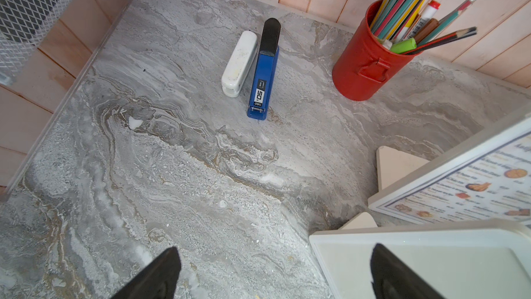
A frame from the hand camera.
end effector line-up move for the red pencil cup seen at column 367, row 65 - Right by 14 cm, then up by 5 cm
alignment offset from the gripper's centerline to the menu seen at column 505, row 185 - Right by 24 cm, then down by 4 cm
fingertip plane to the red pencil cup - 24 cm
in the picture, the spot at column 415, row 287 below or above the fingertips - Below
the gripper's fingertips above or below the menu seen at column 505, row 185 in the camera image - Below
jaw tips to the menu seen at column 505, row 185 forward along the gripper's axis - 10 cm
